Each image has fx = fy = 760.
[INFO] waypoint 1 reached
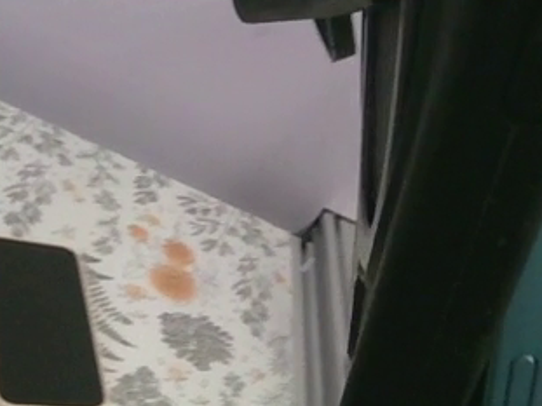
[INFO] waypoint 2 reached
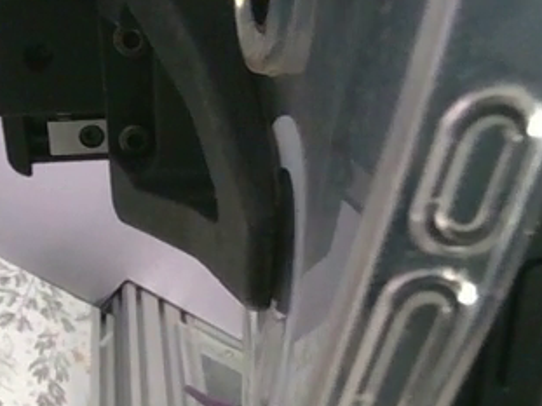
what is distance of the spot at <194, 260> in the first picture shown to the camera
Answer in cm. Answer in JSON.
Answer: {"result_cm": 64.4}
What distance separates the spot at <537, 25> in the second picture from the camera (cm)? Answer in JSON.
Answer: {"result_cm": 4.8}
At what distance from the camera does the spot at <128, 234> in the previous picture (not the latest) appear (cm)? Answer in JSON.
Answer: {"result_cm": 62.6}
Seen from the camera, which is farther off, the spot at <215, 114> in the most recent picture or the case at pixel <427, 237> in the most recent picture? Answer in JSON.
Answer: {"result": "spot at <215, 114> in the most recent picture"}
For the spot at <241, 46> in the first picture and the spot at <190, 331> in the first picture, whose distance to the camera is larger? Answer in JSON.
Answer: {"result": "spot at <241, 46> in the first picture"}
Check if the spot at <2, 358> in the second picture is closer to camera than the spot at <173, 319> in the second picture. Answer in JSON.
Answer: {"result": true}
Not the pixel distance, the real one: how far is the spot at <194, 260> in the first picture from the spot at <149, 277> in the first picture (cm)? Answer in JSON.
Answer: {"result_cm": 5.7}
